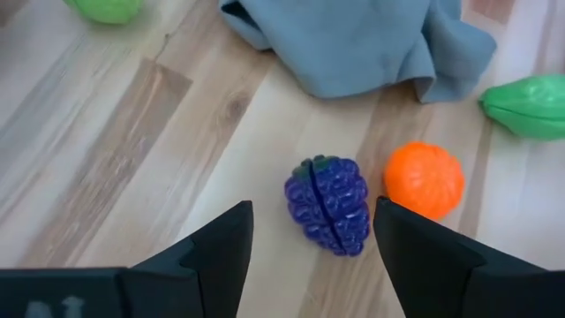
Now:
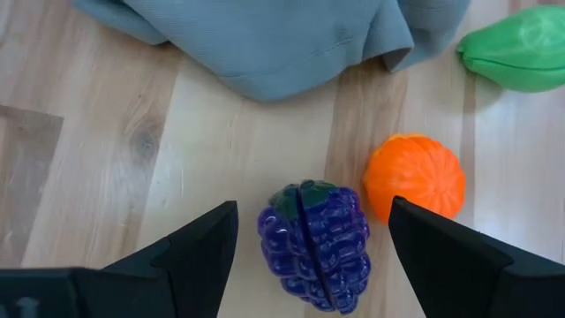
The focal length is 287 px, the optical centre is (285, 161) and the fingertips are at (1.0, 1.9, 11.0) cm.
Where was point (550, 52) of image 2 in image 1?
[552, 106]
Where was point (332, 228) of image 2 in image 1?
[335, 186]
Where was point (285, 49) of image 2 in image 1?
[344, 64]
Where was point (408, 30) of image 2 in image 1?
[432, 64]
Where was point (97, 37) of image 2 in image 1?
[225, 41]
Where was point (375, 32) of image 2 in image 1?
[408, 61]
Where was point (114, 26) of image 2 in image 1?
[237, 31]
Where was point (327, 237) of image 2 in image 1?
[333, 192]
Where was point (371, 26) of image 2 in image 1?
[405, 57]
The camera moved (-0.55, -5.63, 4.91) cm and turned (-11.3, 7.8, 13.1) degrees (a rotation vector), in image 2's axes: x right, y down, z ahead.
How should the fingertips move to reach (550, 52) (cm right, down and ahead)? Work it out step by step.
Same point in image 1: (552, 106)
Lens distortion: small
Corrected for the turn = (552, 106) rotated by (11.3, -7.8, -13.1) degrees = (479, 0)
Shift in x = 479 - 550 = -71 px
Pixels from centre = 479 - 285 = 194 px
Depth = (focal length * move right - pixels from centre * move ahead) / shift = (287 * (-0.55) - 194 * 4.91) / (-71) = (-157.85 - 952.54) / (-71) = -1110.39 / (-71) = 15.6 cm
Right of the camera ≈ 14.6 cm
Down from the camera ≈ -6.0 cm
From the fingertips = (right, down, depth) - fingertips = (14.6, -6.0, 15.6) - (1.0, 1.9, 11.0) = (13.6, -7.9, 4.6) cm
Would closing now pinch that exact spot? no
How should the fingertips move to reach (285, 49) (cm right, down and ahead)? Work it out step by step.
Same point in image 1: (344, 64)
Lens distortion: small
Corrected for the turn = (344, 64) rotated by (11.3, -7.8, -13.1) degrees = (276, -10)
Shift in y = -10 - 49 = -59 px
Pixels from centre = -10 - 161 = -171 px
Depth = (focal length * move down - pixels from centre * move ahead) / shift = (287 * (-5.63) - (-171) * 4.91) / (-59) = (-1615.81 - (-839.61)) / (-59) = -776.2 / (-59) = 13.2 cm
Right of the camera = (x - centre x) * depth / focal length = (285 - 285) * 13.2 / 287 = 0.0 cm
Down from the camera = (y - centre y) * depth / focal length = (49 - 161) * 13.2 / 287 = -5.2 cm
From the fingertips = (right, down, depth) - fingertips = (0.0, -5.2, 13.2) - (1.0, 1.9, 11.0) = (-1.0, -7.1, 2.2) cm
Would closing now pinch that exact spot? no
